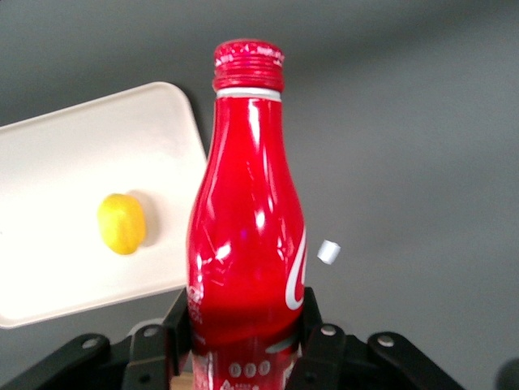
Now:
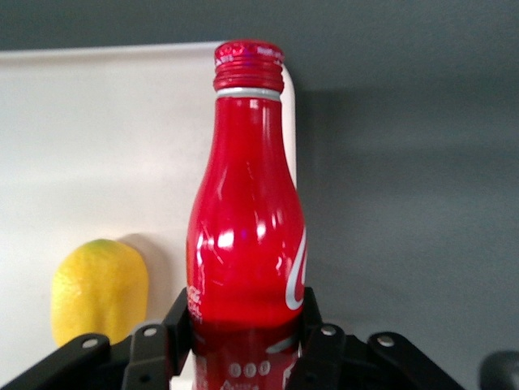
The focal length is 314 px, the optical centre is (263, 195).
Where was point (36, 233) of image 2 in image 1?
[80, 203]
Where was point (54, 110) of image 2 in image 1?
[75, 136]
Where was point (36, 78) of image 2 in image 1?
[62, 122]
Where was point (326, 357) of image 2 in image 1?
on the gripper
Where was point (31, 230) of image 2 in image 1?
[77, 202]
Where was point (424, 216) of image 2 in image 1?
hidden
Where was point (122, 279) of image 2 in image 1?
[128, 211]
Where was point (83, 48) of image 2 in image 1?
[83, 101]
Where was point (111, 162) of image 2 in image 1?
[110, 157]
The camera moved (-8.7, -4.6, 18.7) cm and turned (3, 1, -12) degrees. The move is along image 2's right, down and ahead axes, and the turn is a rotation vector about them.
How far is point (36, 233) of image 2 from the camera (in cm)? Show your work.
Same point in image 1: (80, 203)
Lens distortion: small
Without the rotation = (80, 203) rotated by (-3, -1, 12) degrees = (73, 180)
Shift in y = 180 - 233 = -53 px
Pixels from centre = 180 - 195 = -15 px
Depth = (focal length × move down - pixels from centre × move ahead) / shift = (314 × (-4.6) - (-15) × 18.7) / (-53) = (-1444.4 - (-280.5)) / (-53) = -1163.9 / (-53) = 22.0 cm
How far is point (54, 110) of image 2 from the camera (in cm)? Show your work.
Same point in image 1: (75, 136)
Lens distortion: small
Without the rotation = (75, 136) rotated by (-3, -1, 12) degrees = (84, 114)
Shift in x = 84 - 54 = 30 px
Pixels from centre = 84 - 263 = -179 px
Depth = (focal length × move right - pixels from centre × move ahead) / shift = (314 × (-8.7) - (-179) × 18.7) / 30 = (-2731.8 - (-3347.3)) / 30 = 615.5 / 30 = 20.5 cm
